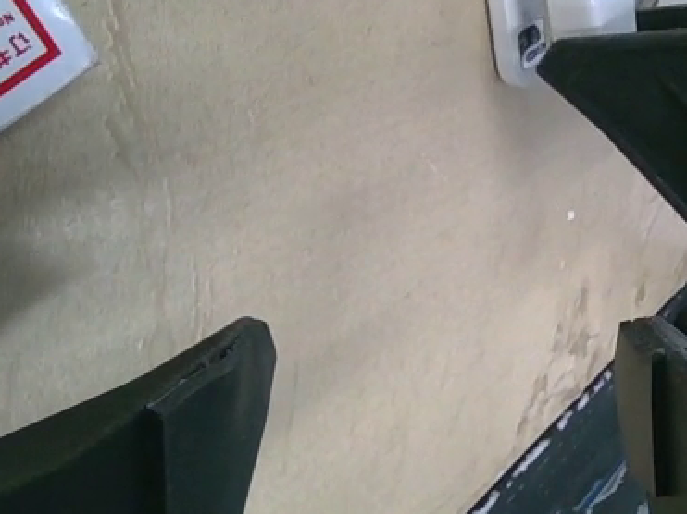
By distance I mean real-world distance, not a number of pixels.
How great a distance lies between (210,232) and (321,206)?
0.116 feet

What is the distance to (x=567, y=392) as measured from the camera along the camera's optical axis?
364mm

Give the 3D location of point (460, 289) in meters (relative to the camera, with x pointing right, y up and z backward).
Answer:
(0.041, -0.011, -0.275)

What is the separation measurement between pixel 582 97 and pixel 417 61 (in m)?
0.050

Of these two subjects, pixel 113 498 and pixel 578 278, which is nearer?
pixel 113 498

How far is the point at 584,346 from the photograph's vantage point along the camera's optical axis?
14.36 inches

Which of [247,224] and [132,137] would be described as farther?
[247,224]

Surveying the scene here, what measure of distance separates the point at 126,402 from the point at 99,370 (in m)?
0.078

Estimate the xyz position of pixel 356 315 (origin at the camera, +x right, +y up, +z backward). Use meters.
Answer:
(0.005, -0.017, -0.237)

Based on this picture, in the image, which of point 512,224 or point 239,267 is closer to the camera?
point 239,267

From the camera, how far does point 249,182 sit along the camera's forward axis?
19.7 cm

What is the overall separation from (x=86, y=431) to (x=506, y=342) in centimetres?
23.1

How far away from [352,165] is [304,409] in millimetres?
69

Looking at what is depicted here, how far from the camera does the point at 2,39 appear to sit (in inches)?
5.25

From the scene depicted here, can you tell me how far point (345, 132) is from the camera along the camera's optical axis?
0.216 metres

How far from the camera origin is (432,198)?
9.93 inches

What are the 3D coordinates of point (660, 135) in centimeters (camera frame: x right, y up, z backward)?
(8.9, 3.4, -21.1)

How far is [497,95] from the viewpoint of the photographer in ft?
0.871

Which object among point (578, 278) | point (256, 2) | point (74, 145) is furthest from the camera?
point (578, 278)

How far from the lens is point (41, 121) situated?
158 millimetres

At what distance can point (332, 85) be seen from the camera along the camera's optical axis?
0.687 ft

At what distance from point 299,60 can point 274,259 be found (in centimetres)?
5.1

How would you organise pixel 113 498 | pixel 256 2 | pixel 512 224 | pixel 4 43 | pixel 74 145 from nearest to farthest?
pixel 113 498 < pixel 4 43 < pixel 74 145 < pixel 256 2 < pixel 512 224
